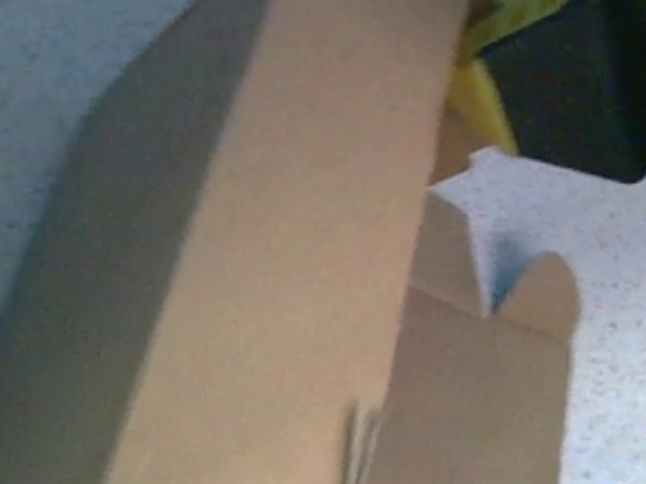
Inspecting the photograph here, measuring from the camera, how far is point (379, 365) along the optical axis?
7.14 inches

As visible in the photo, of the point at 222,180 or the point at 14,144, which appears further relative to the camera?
the point at 14,144

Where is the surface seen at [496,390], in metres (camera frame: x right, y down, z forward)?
(0.081, 0.069, 0.406)

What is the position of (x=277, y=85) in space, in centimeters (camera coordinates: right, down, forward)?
(-1.0, -3.4, 18.6)

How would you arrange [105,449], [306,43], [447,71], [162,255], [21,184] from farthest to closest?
[21,184] > [447,71] > [306,43] > [162,255] > [105,449]

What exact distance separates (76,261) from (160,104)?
4.9 cm

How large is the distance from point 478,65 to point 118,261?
0.107 meters

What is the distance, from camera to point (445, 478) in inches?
14.87

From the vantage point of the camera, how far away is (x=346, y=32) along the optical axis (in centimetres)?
20.0

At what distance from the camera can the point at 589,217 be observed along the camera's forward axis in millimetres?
475

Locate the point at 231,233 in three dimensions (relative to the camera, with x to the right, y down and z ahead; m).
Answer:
(-0.018, -0.002, 0.171)

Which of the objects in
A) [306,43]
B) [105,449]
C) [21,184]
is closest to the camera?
[105,449]

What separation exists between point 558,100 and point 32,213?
0.640 feet

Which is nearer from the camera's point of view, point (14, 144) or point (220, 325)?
point (220, 325)

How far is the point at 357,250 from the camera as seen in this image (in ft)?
0.610

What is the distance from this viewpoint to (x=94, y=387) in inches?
6.86

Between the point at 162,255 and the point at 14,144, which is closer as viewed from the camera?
the point at 162,255

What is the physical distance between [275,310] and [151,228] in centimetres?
3.7

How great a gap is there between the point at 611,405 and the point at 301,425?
0.317 m

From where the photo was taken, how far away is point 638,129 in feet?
0.749

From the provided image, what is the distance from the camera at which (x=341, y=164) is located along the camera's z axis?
0.621ft

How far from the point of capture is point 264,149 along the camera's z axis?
18.0 cm
